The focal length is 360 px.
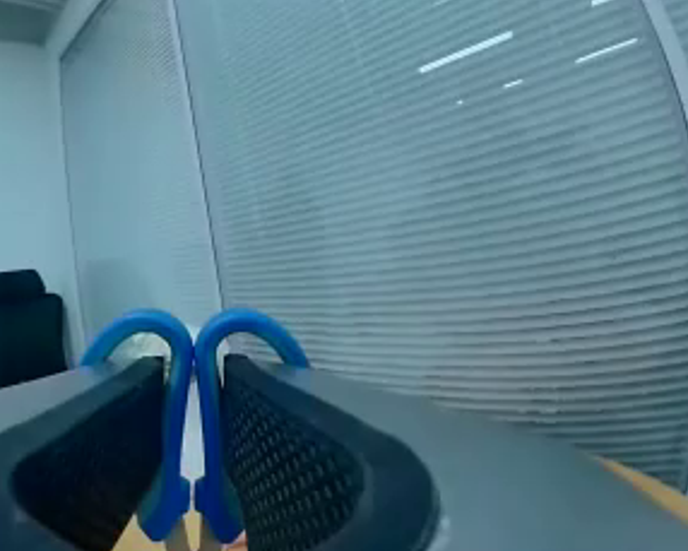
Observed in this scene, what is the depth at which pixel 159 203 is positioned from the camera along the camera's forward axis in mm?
1103

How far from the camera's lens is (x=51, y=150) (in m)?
1.453

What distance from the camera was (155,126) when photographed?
105.0 centimetres

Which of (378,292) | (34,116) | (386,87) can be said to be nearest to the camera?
(386,87)

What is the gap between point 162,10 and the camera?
3.066ft

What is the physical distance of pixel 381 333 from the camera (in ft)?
2.790

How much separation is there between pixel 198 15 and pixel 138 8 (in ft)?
1.295

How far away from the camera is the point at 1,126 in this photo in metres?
1.236

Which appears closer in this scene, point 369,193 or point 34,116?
point 369,193

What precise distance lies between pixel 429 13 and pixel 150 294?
4.002 feet

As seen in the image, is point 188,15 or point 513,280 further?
point 188,15

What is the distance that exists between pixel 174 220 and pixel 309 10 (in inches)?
29.92

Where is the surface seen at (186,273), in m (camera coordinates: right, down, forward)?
(-0.492, 0.007, 1.102)

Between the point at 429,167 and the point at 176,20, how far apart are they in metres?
0.938

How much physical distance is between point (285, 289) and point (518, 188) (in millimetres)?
573

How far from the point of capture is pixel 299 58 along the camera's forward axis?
2.576ft

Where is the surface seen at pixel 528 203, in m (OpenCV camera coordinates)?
(0.328, -0.111, 0.661)

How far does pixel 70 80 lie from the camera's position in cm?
130.6

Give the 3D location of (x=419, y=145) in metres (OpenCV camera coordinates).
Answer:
(0.159, -0.246, 0.724)

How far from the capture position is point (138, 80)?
3.440 feet

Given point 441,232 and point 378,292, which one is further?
point 378,292

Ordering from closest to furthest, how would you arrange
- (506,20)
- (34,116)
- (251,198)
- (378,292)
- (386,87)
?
(506,20) → (386,87) → (378,292) → (251,198) → (34,116)

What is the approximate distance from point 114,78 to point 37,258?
110.2cm
